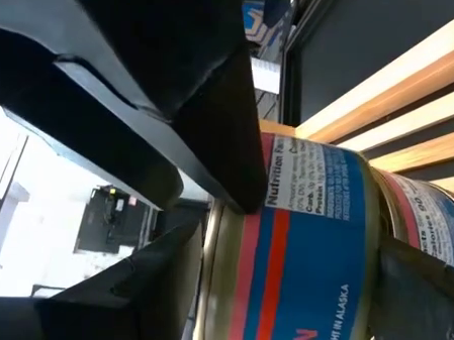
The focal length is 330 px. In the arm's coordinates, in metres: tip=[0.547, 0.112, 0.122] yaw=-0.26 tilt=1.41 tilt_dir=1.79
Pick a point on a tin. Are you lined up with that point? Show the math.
Tin: pixel (291, 255)
Spot straight below the gripper: (276, 230)
Offset right in the image ≈ 0.020 m
Offset up in the image ≈ -0.020 m
Image right, in the arm's axes = (cos(yaw), sin(yaw)) = (cos(-0.26), sin(-0.26)) = (0.966, -0.257)
Image up, in the arm's axes = (-sin(yaw), cos(yaw)) = (0.257, 0.966)
Move = offset right * image right + offset up * image up = 0.020 * (0.966, -0.257) + (-0.020) * (0.257, 0.966) = (0.014, -0.024) m
New position = tip + move = (0.547, 0.112) + (0.014, -0.024) = (0.561, 0.088) m
Length of the move = sqrt(0.014^2 + (-0.024)^2) = 0.028 m
Lined up (within 0.02 m)? 0.028 >= 0.02, so no
